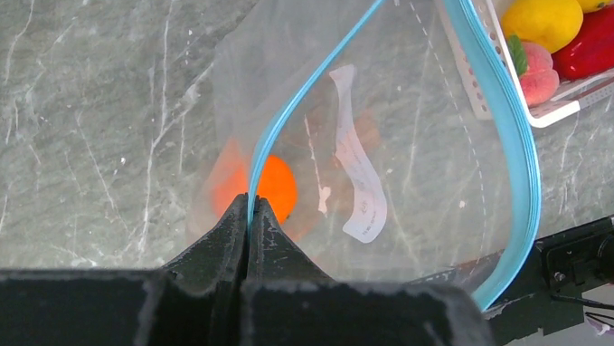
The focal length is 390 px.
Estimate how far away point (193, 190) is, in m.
0.40
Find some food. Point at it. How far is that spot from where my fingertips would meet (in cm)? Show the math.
Where the fingertips would meet: pixel (254, 203), depth ≈ 14.9 cm
Food: pixel (602, 46), depth ≈ 42.4 cm
Ahead = object depth - fingertip depth = 42.4 - 14.9 = 27.5 cm
Right of the fingertips ≈ 37.2 cm
Down from the fingertips ≈ -13.9 cm
Straight-line distance = √(ahead² + right² + down²) = √(27.5² + 37.2² + (-13.9)²) = 48.3 cm
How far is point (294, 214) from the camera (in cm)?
42.3
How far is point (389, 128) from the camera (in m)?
0.44
